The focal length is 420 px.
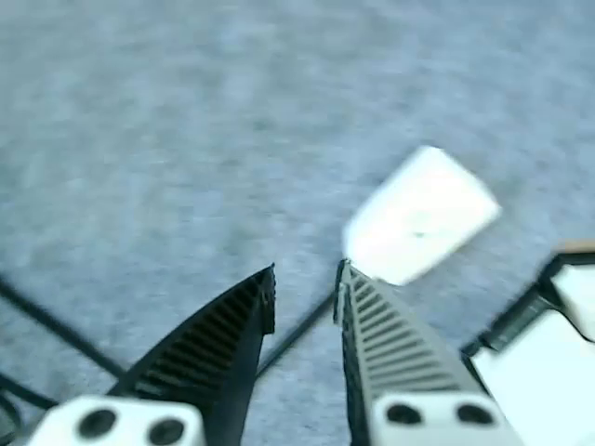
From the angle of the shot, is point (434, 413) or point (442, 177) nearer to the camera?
point (434, 413)

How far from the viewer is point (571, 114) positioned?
6.04 inches

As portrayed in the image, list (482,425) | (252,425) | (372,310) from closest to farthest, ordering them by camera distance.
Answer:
(482,425) < (372,310) < (252,425)

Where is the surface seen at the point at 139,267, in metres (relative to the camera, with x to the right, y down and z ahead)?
(-0.064, 0.017, 0.171)

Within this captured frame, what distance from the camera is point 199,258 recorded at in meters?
0.171

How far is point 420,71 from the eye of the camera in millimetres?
143

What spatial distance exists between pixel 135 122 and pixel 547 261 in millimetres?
177

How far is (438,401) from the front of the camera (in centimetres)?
7.7

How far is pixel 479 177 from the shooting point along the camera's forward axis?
6.47 inches

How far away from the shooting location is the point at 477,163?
161 millimetres

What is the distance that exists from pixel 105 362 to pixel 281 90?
14.6cm

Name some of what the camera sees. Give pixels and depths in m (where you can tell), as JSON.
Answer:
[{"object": "thin black cord", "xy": [295, 335]}, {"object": "blurred white block", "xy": [418, 218], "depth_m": 0.160}, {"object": "grey carpet", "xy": [187, 111], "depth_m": 0.143}]

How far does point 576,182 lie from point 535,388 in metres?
0.089

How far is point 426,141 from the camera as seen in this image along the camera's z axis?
0.508 feet

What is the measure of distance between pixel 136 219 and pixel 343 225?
8.1 centimetres

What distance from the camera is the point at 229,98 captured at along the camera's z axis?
14.2 cm

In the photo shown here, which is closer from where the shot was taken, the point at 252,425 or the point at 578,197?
the point at 578,197

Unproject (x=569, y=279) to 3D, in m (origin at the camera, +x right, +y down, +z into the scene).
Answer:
(0.113, 0.022, 0.176)
